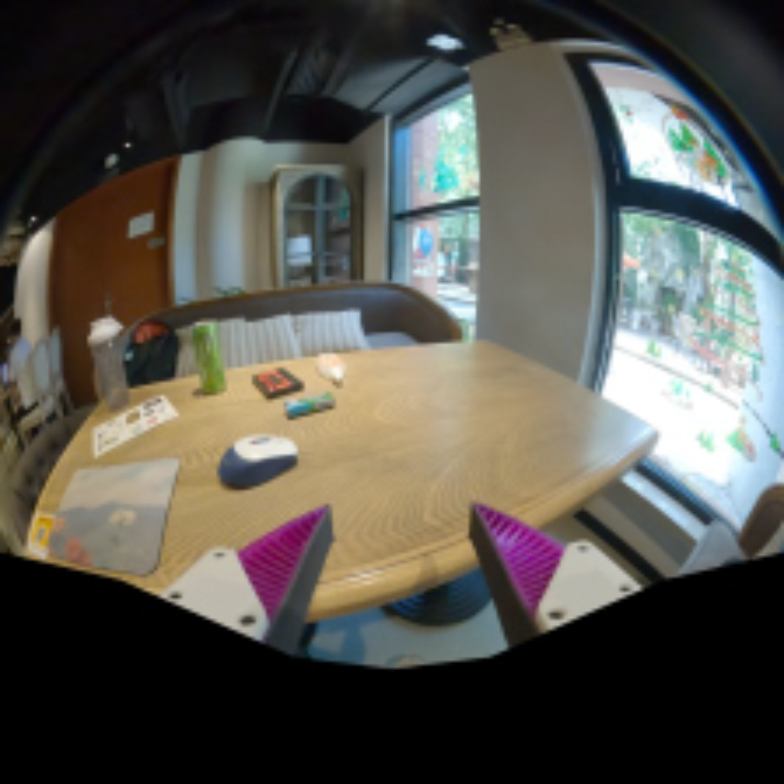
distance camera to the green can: 52.3 cm
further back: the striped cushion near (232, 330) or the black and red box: the striped cushion
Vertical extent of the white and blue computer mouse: 3.3 cm
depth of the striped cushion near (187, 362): 123.7 cm
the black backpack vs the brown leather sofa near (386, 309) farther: the brown leather sofa
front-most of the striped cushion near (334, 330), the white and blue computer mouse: the white and blue computer mouse
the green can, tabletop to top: 14.8 cm
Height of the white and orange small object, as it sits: 2.2 cm
